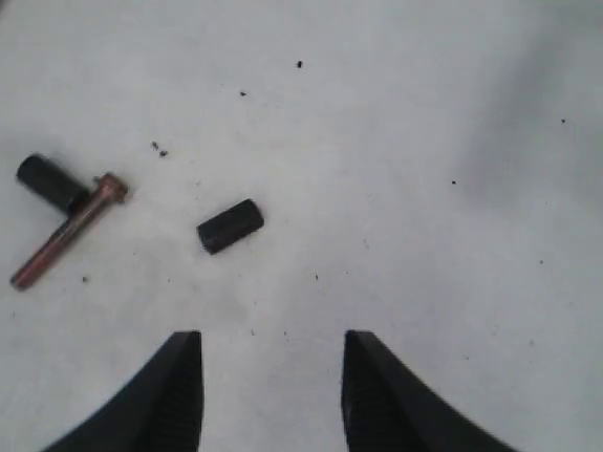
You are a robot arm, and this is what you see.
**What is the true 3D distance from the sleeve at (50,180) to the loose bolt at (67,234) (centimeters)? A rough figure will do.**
3 centimeters

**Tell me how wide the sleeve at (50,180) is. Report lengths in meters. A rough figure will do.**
0.02 meters, roughly.

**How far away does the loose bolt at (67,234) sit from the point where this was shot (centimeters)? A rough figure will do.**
About 26 centimeters from the camera.

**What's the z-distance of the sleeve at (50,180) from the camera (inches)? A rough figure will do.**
10 inches.

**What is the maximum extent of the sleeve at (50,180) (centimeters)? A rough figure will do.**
Around 4 centimeters, longest side.

